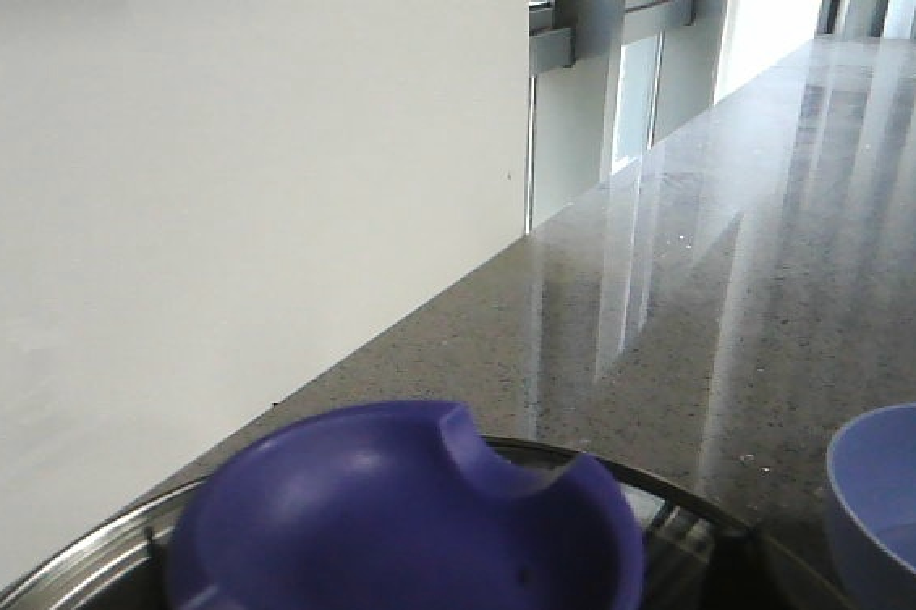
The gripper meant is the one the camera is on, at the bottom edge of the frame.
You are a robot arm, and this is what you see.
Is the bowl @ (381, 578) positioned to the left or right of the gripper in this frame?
Left.
